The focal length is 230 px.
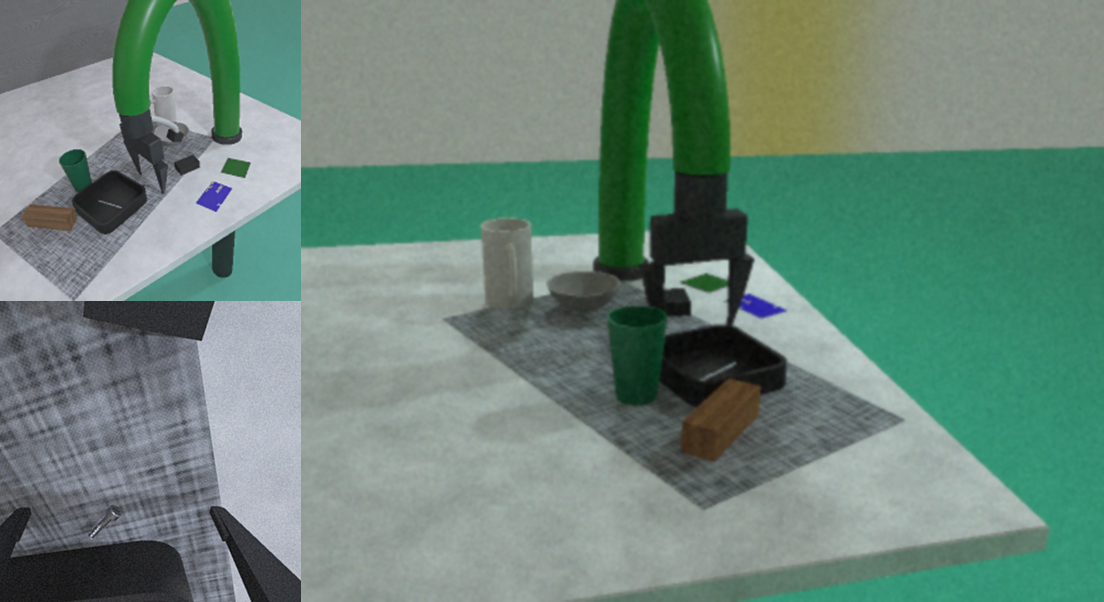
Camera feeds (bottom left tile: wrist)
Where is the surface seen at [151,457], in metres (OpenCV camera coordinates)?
(-0.001, 0.003, 0.113)

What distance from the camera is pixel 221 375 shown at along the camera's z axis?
101 mm

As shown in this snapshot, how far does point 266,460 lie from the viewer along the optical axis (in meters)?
0.12

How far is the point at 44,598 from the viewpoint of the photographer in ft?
0.37

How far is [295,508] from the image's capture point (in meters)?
0.14

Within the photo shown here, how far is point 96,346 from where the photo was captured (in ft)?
0.28

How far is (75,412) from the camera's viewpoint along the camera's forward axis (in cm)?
9.7

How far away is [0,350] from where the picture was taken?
8.1cm

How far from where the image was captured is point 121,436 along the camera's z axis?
106mm

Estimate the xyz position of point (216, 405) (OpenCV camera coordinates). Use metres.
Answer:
(0.027, -0.020, 0.107)

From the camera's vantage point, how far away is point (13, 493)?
11.3 cm
